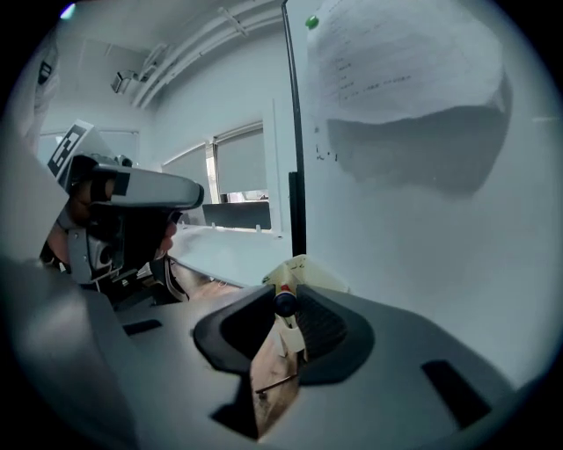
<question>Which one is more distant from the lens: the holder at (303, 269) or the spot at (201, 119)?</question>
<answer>the spot at (201, 119)</answer>
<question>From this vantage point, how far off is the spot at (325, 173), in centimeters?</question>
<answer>18 cm</answer>
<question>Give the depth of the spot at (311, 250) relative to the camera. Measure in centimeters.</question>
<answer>25 cm</answer>
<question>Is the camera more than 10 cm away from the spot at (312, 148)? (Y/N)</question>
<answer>Y</answer>
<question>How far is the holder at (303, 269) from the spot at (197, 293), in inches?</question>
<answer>61 in</answer>
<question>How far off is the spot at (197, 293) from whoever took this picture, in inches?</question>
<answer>48 in</answer>
